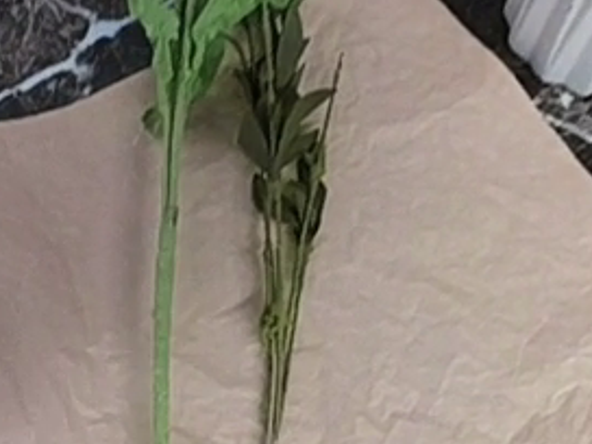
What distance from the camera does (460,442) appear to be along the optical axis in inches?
11.53

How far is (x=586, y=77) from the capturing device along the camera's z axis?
1.151ft

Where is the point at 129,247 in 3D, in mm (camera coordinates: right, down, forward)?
(-73, 11, 323)

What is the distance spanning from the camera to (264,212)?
1.075 feet

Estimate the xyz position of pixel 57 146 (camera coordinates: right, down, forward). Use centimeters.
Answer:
(-11.2, -3.4, 33.7)

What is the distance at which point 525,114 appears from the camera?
1.178 feet

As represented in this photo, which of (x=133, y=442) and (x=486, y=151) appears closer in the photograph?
(x=133, y=442)

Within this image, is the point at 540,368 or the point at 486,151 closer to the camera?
the point at 540,368

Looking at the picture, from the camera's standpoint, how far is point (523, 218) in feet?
1.105

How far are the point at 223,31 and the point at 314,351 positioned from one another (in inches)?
5.80

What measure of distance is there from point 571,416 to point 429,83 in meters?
0.174

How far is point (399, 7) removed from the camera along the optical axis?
0.383m

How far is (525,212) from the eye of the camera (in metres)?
0.338

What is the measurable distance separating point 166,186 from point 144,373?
0.078m

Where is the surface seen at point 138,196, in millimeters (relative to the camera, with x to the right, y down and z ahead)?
(-71, -11, 333)

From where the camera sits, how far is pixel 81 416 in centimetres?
29.1

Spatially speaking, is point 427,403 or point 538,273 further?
point 538,273

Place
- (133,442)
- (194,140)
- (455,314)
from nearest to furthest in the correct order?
1. (133,442)
2. (455,314)
3. (194,140)

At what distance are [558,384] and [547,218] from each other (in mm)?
80

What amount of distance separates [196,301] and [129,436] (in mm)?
64

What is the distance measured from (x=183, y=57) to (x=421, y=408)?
0.600 ft

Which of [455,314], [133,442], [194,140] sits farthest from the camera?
[194,140]

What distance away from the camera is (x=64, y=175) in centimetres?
33.2
